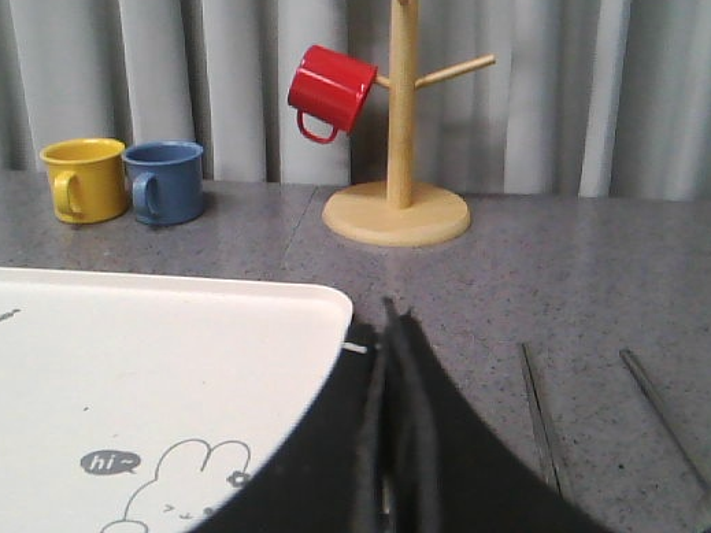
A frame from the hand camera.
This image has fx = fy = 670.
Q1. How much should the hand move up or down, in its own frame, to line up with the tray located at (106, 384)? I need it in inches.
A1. 7.5 down

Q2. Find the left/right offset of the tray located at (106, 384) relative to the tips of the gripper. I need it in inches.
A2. 6.7 to the left

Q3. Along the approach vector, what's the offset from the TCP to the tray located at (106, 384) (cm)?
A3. 25.2

